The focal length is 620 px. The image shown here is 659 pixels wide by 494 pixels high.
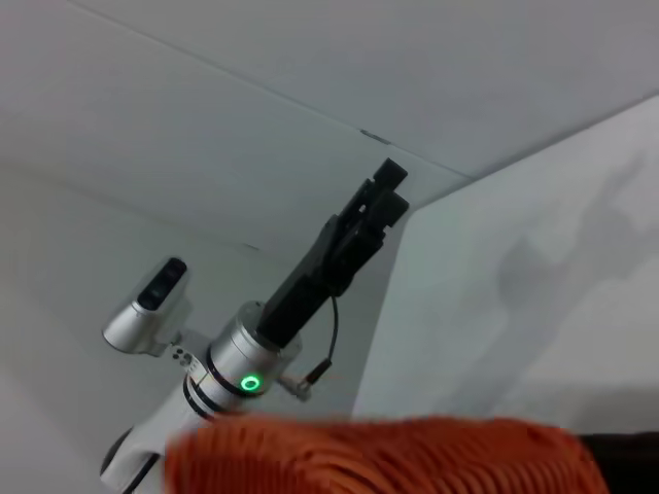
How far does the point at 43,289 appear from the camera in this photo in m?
0.988

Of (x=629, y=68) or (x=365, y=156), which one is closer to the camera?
(x=629, y=68)

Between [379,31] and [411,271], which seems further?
[411,271]

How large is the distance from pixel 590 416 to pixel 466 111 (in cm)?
33.7

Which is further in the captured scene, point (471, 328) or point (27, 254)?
point (27, 254)

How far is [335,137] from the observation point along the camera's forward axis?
791 mm

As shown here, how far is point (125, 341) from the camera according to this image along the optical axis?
54.6cm

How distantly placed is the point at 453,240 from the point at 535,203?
0.533ft

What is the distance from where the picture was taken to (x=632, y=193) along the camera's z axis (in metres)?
0.512

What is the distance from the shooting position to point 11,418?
893 millimetres

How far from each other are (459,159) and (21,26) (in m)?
0.533

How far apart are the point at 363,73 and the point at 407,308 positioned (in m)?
0.332

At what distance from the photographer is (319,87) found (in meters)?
0.698

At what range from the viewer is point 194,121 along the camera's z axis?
0.826m

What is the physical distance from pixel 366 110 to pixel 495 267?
9.04 inches

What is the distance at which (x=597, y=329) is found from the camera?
493 mm

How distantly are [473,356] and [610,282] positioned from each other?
18.4 centimetres

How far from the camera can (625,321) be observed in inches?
18.49

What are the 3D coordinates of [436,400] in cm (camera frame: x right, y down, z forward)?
(10.8, 16.6, 68.2)

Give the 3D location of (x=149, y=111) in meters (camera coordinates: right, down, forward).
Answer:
(-0.246, -0.180, 0.826)

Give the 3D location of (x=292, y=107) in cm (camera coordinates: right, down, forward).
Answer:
(-5.3, -17.0, 75.3)
